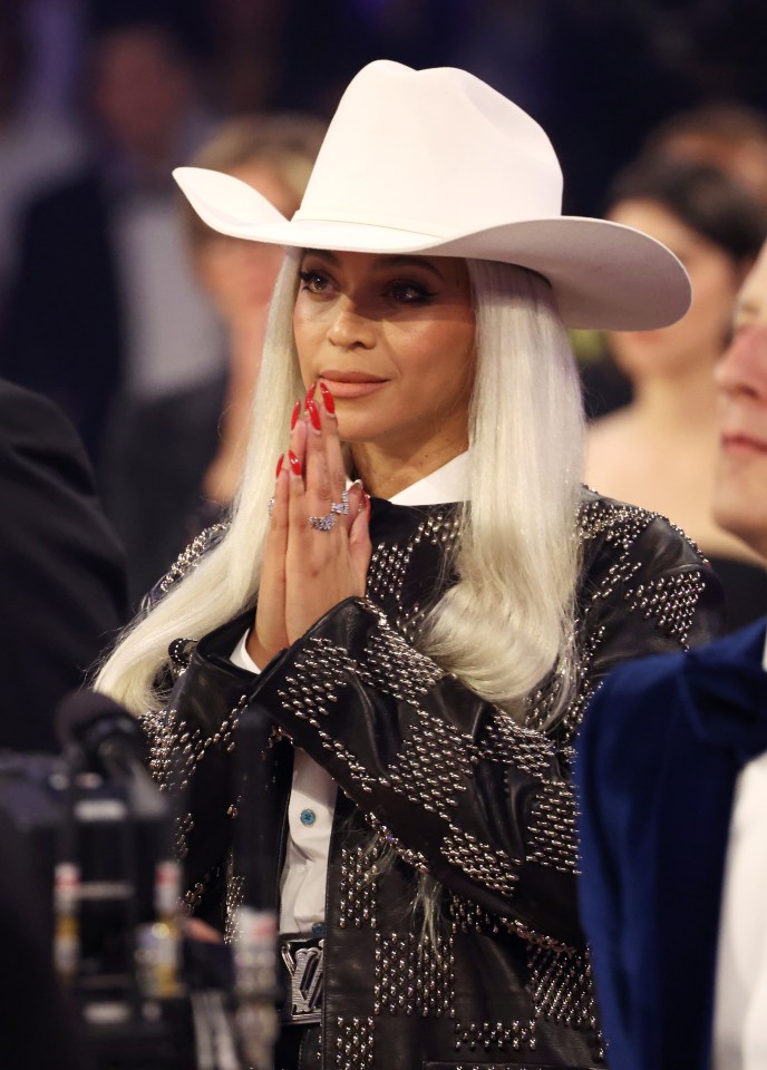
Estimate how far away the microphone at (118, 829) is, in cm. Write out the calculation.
Opposite edges: (107, 699), (120, 1000)
Physical size across the line of sight ≈ 25.3 cm
Size in pixels = √((120 − 107)² + (1000 − 699)²) = 301 px
Focal length ≈ 3680 px
Depth = focal length × physical size ÷ size in pixels = 3680 × 25.3 ÷ 301 = 309.3 cm
